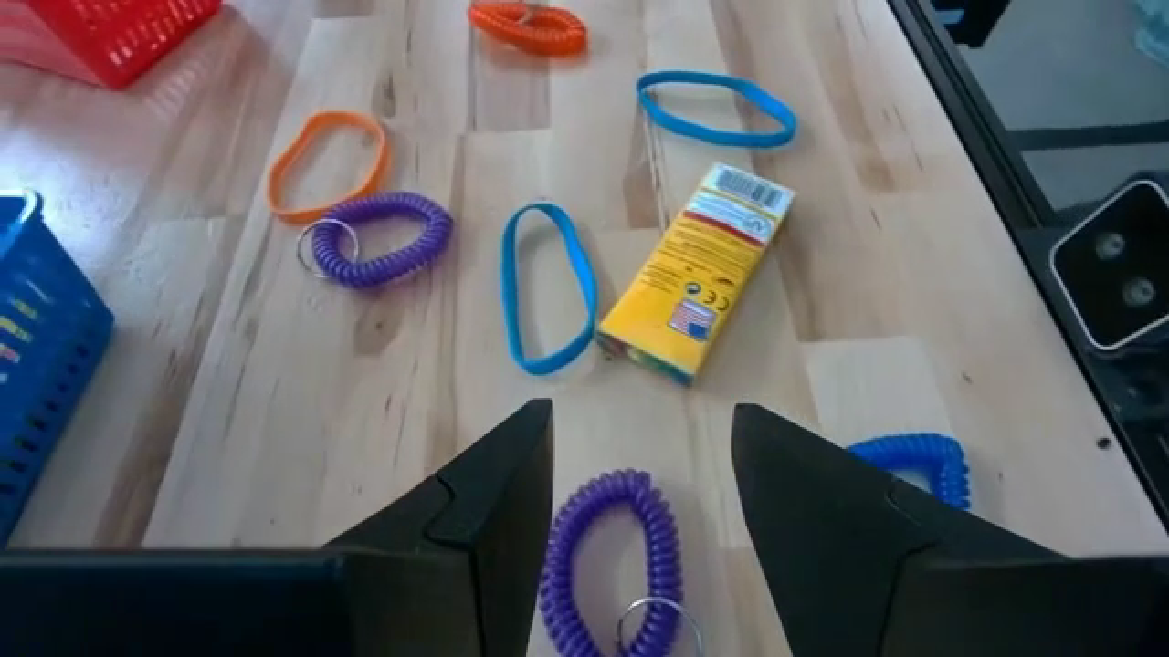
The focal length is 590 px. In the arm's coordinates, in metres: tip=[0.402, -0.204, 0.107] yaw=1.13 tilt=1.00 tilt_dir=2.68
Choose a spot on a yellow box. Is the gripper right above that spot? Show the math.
Yellow box: pixel (696, 271)
Spot straight below the gripper: (614, 567)
Offset right in the picture ≈ 0.031 m
Offset up in the picture ≈ 0.096 m
Picture right, in the arm's axes = (cos(yaw), sin(yaw)) = (cos(1.13), sin(1.13)) = (0.427, 0.904)
Picture up, in the arm's axes = (-sin(yaw), cos(yaw)) = (-0.904, 0.427)
Move = offset right × picture right + offset up × picture up = 0.031 × (0.427, 0.904) + 0.096 × (-0.904, 0.427) = (-0.074, 0.069) m
Goal = tip + move = (0.402, -0.204) + (-0.074, 0.069) = (0.328, -0.135) m
Distance to move = √((-0.074)² + 0.069²) = 0.101 m
Lined up (within 0.02 m)? 0.101 ≥ 0.02, so no
